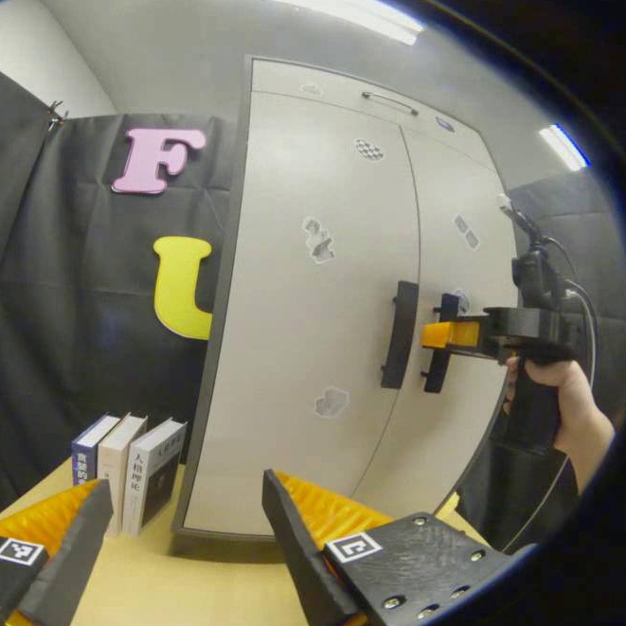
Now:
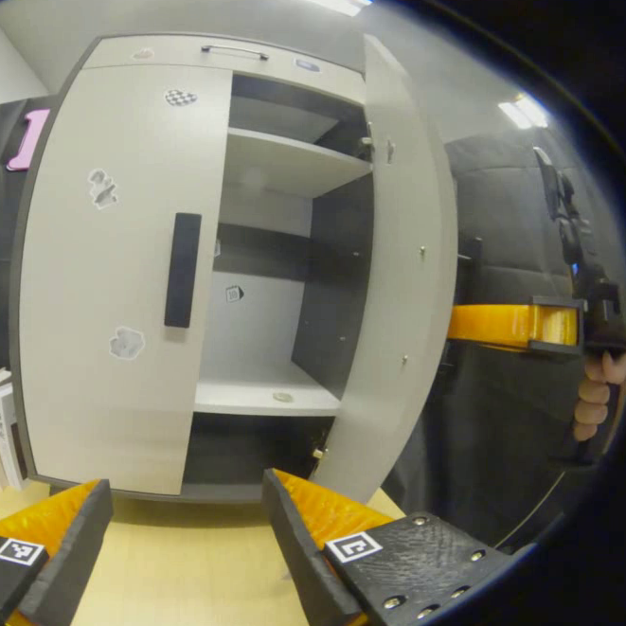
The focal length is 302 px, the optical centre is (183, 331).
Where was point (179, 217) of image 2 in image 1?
[401, 285]
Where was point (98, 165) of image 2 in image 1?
[309, 213]
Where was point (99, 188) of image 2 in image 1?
[316, 240]
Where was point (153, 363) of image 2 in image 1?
[350, 421]
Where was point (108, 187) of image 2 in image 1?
[324, 240]
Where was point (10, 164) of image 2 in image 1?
[116, 185]
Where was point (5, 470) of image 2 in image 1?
[125, 518]
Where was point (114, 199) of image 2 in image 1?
[331, 254]
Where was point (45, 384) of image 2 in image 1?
[231, 442]
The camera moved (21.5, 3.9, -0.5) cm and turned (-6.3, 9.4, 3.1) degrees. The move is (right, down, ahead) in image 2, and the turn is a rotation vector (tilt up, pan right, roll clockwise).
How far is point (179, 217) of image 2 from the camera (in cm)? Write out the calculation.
In image 1: (401, 285)
Lens distortion: too large to triangulate
Estimated depth ≈ 33.4 cm
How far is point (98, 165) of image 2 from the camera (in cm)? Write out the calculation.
In image 1: (309, 213)
Lens distortion: too large to triangulate
Estimated depth ≈ 34.7 cm
